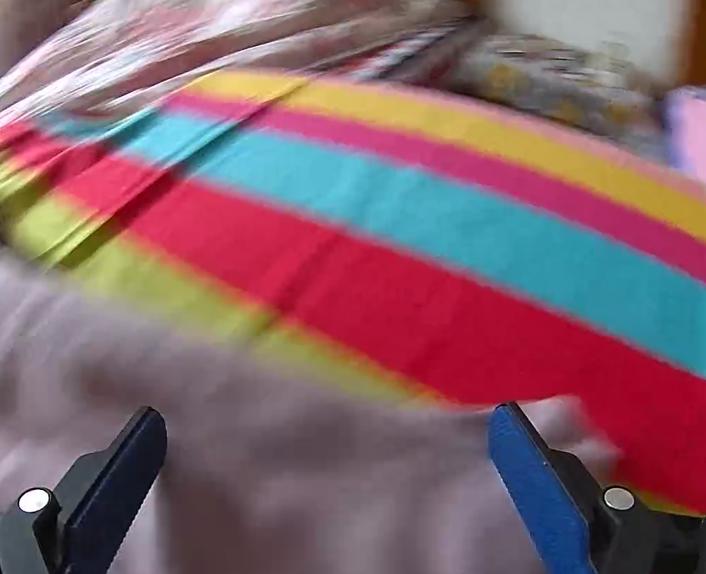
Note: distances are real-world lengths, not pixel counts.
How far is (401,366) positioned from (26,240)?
283 millimetres

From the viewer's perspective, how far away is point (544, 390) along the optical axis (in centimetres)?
16.5

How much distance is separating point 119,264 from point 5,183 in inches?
8.87

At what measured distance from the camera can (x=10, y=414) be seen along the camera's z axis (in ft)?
0.356

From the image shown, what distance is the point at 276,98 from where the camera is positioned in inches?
13.88

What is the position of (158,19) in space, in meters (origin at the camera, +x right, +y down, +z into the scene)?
(-0.658, -0.931, 1.175)

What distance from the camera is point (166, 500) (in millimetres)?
98

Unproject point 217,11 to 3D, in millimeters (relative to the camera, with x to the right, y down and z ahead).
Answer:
(-416, -878, 1121)

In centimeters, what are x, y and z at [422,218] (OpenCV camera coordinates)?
(3.9, -3.8, 23.6)

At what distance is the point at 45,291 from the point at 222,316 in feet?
0.281

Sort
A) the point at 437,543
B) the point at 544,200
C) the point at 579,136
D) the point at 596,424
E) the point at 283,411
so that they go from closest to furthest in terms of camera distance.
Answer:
1. the point at 437,543
2. the point at 283,411
3. the point at 596,424
4. the point at 544,200
5. the point at 579,136

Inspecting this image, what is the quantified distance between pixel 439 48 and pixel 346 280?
100.5 centimetres

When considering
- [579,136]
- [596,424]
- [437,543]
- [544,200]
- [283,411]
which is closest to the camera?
[437,543]

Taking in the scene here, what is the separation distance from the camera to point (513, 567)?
90 mm

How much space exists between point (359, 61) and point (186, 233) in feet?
2.732

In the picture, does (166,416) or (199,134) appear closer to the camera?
(166,416)

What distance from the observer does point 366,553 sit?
94 mm

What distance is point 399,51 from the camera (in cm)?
93.7

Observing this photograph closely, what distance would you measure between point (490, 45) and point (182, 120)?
102.8 centimetres

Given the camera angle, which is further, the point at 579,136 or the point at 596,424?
the point at 579,136

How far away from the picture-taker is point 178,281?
0.713ft

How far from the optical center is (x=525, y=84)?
905 mm

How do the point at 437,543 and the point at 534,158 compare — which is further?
the point at 534,158
